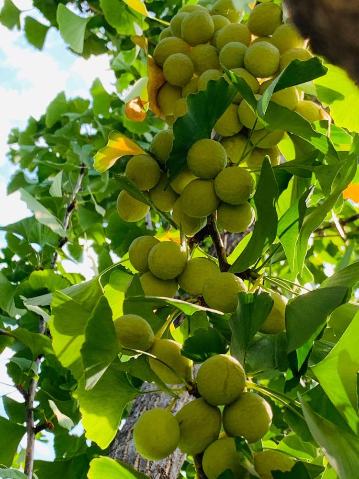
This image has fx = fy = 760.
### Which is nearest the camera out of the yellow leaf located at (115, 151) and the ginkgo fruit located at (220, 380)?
The ginkgo fruit

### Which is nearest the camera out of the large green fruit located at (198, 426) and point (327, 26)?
Point (327, 26)

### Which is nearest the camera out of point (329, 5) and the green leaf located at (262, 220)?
Point (329, 5)

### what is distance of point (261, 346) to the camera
37.6 centimetres

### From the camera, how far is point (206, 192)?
41.3 centimetres

